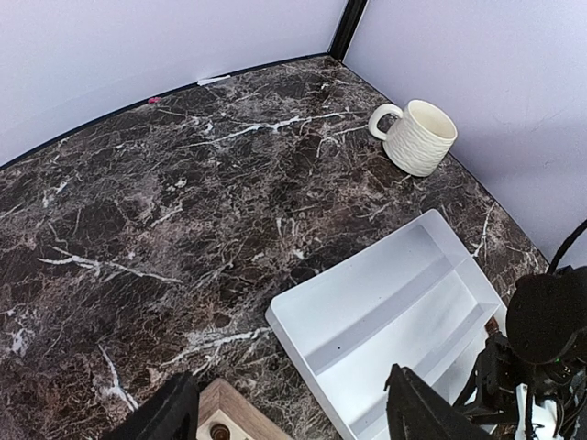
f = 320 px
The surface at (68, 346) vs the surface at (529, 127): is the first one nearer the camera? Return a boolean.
True
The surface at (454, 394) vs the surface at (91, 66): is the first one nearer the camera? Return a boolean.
True
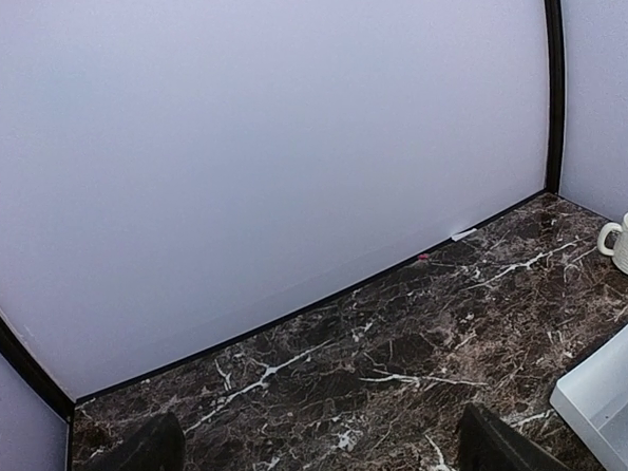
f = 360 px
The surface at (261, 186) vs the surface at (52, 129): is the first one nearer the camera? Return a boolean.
False
